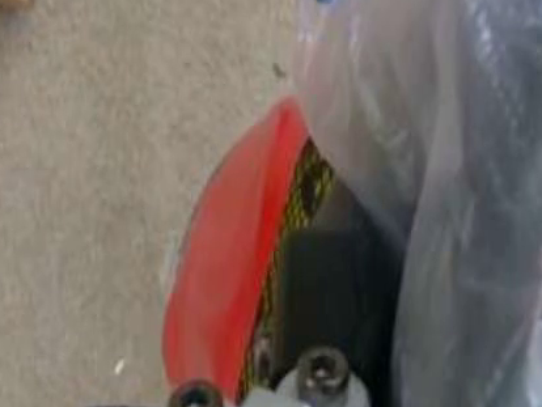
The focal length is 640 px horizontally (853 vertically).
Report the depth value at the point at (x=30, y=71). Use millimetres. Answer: 435 millimetres
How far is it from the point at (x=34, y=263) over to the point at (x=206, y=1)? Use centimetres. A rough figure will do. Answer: 18 centimetres
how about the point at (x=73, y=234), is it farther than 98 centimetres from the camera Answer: no
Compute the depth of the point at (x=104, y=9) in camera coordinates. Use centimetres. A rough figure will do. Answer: 45 centimetres
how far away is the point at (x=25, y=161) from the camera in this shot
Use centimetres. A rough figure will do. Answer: 43 centimetres
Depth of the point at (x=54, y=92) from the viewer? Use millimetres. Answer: 438 millimetres
